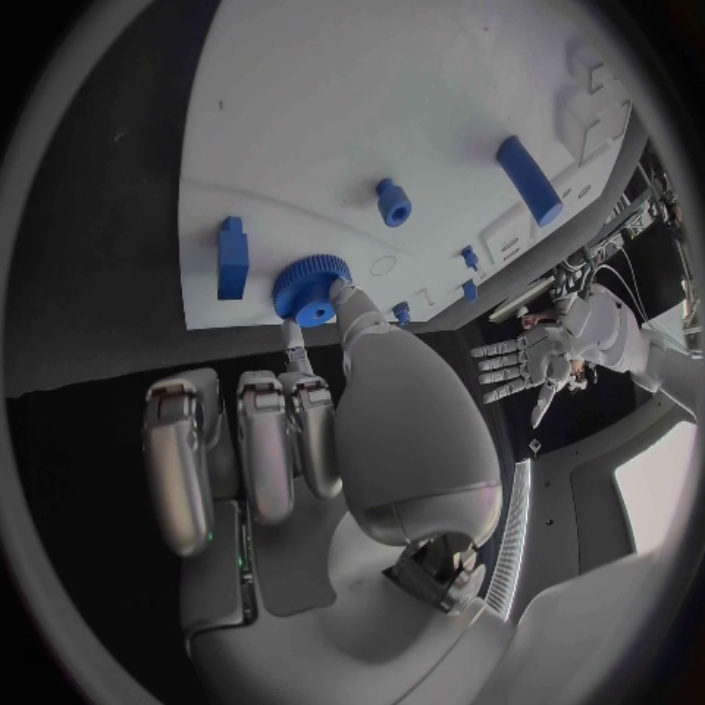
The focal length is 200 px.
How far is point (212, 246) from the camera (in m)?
0.082
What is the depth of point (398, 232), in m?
0.111
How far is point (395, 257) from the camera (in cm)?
15.3
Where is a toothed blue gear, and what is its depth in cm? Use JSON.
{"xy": [301, 290], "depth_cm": 12.9}
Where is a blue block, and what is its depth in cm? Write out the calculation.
Position in the image: (234, 256)
Edge pixels: (233, 218), (233, 298)
Size in the image = 298 − 218 = 80 px
Real size ≈ 3.1 cm
Depth = focal length × real size ÷ size in the image = 200 × 3.1 ÷ 80 = 7.8 cm
